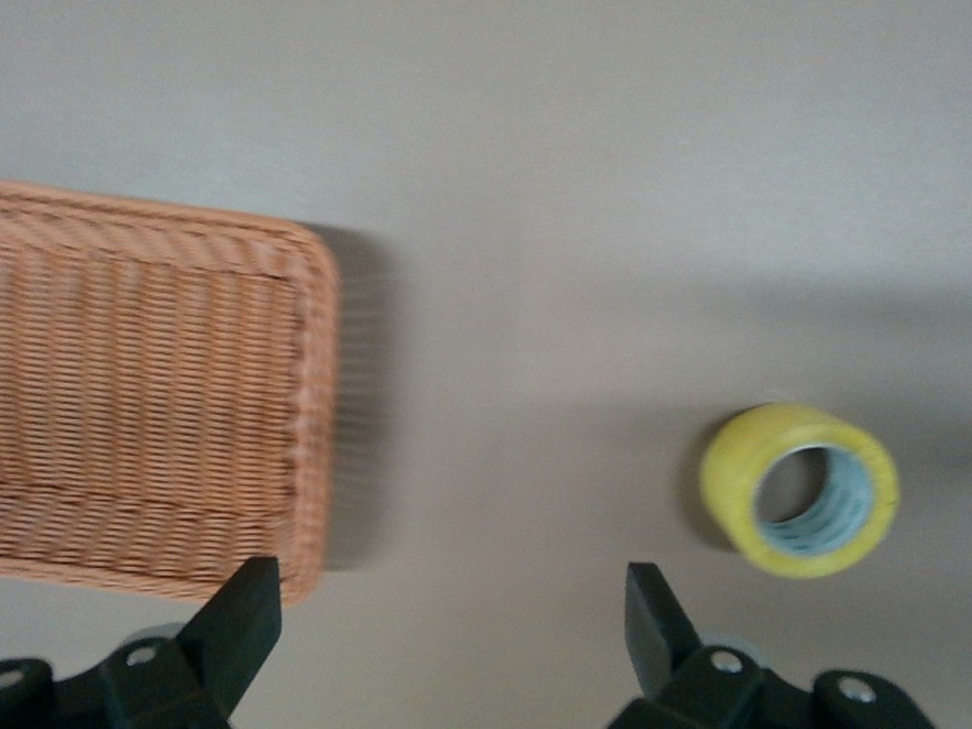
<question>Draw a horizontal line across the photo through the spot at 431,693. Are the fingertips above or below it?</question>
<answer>The fingertips appear above the spot at 431,693 in the photo.</answer>
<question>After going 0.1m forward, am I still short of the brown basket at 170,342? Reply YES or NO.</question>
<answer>YES.</answer>
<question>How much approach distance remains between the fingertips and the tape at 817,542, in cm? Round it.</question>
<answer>23cm ahead.</answer>
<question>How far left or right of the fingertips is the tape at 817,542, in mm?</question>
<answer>Around 236mm to the right.</answer>
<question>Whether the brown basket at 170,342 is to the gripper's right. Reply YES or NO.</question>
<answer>NO.</answer>
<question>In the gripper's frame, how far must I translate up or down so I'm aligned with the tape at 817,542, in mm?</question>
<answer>It's 78mm down in the gripper's frame.</answer>
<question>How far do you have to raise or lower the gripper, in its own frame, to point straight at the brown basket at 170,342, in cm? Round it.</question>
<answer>Move the gripper 6cm up.</answer>
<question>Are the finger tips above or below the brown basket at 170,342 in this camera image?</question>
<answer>The finger tips appear below the brown basket at 170,342 in the camera image.</answer>
